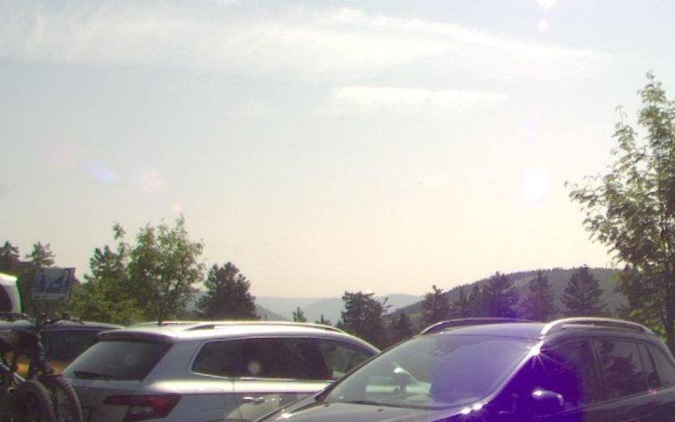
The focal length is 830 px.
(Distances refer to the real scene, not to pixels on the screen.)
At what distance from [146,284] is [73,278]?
14141 millimetres

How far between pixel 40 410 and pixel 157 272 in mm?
16489

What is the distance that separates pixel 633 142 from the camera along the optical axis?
963 cm

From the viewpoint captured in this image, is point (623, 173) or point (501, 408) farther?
point (623, 173)

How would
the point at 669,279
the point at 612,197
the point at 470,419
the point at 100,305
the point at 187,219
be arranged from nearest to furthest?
1. the point at 470,419
2. the point at 669,279
3. the point at 612,197
4. the point at 187,219
5. the point at 100,305

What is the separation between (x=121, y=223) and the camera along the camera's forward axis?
23102 millimetres

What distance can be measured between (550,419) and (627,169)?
548 centimetres

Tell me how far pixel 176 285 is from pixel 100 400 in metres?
17.0

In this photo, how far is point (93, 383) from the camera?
21.9ft

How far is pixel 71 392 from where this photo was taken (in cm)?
603

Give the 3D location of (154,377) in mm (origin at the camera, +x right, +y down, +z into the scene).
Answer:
(-1339, 1217, 6570)

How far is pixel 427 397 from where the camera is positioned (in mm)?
5224

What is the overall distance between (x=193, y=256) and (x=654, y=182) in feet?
52.6

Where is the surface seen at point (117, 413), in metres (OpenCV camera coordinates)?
(-1.58, 1.44, 6.46)

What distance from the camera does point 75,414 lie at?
6.82m

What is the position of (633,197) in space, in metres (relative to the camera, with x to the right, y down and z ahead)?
(3.68, -0.20, 9.97)

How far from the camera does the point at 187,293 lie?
77.0 feet

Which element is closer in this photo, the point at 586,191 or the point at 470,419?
the point at 470,419

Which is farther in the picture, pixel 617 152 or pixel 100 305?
pixel 100 305

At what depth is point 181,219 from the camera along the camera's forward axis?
23.1 meters

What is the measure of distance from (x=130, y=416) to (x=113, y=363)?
458 millimetres

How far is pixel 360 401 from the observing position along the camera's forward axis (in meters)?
5.32

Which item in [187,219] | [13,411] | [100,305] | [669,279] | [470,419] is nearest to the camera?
[470,419]
